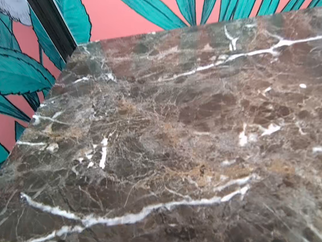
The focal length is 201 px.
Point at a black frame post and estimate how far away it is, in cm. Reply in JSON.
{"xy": [41, 6], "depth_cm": 35.6}
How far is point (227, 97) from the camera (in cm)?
23.6
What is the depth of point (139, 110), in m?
0.251
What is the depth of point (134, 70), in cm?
30.6
